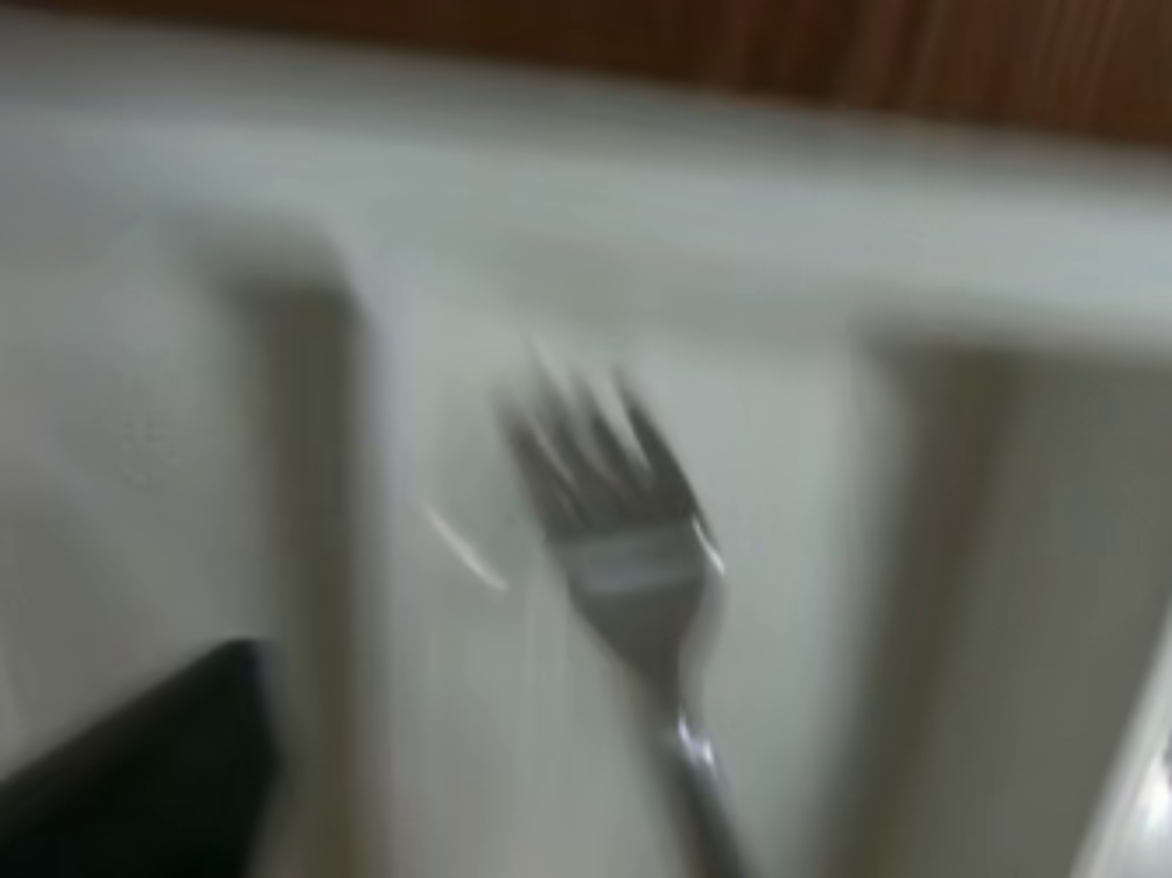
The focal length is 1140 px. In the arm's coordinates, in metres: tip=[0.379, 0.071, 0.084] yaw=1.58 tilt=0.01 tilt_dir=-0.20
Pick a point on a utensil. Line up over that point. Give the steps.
Utensil: at (606, 484)
Going straight down, the gripper lands at: (729, 259)
Gap right in the image ≈ -0.020 m
Gap up in the image ≈ -0.043 m
Image right, in the arm's axes = (cos(yaw), sin(yaw)) = (cos(1.58), sin(1.58)) = (-0.009, 1.000)
Image up, in the arm's axes = (-sin(yaw), cos(yaw)) = (-1.000, -0.009)
Move = gap right × image right + gap up × image up = -0.020 × (-0.009, 1.000) + (-0.043) × (-1.000, -0.009) = (0.043, -0.020) m
Goal = tip + move = (0.379, 0.071) + (0.043, -0.020) = (0.422, 0.051) m
Distance to move = √(0.043² + (-0.020)²) = 0.047 m
Lined up already (within 0.02 m)? 0.047 ≥ 0.02, so no
